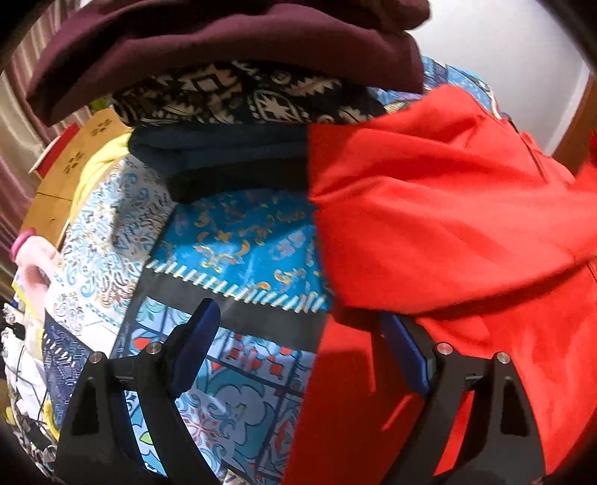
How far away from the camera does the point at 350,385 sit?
10.3 cm

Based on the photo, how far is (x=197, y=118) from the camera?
137 millimetres

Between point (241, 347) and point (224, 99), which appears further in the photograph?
point (241, 347)

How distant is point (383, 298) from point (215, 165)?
0.570 ft

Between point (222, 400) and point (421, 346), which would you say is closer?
point (421, 346)

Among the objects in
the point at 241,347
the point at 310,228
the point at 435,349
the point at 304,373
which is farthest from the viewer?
the point at 310,228

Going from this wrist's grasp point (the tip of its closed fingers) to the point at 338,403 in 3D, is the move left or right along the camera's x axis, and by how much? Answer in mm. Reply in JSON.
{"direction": "right", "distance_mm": 21}

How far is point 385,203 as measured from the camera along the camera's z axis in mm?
117

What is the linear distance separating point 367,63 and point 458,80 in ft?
1.989

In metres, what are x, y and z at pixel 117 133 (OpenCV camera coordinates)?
(-0.252, -0.149, 0.216)

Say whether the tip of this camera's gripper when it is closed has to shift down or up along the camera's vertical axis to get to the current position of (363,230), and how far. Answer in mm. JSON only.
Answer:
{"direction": "up", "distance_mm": 40}

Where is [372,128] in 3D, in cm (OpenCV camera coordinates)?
(5.1, -7.8, 14.0)

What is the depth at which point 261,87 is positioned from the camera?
0.124 m

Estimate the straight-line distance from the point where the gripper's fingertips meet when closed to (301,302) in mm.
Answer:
32

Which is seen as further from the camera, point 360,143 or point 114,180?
point 114,180

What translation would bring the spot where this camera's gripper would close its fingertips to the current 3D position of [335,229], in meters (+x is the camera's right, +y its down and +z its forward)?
(0.021, -0.041, -0.001)

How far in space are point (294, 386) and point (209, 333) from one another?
0.219 ft

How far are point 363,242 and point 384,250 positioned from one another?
12 millimetres

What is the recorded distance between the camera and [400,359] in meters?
0.080

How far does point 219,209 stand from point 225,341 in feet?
0.418

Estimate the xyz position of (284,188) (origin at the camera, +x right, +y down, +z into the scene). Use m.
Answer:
(-0.015, -0.052, 0.223)

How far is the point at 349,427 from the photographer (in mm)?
88

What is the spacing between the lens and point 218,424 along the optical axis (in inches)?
4.57

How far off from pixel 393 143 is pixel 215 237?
0.548 ft

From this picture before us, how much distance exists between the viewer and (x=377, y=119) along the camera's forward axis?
0.140 metres

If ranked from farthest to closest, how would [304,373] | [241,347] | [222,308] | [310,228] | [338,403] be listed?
[310,228], [222,308], [241,347], [304,373], [338,403]

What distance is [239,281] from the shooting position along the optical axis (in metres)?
0.186
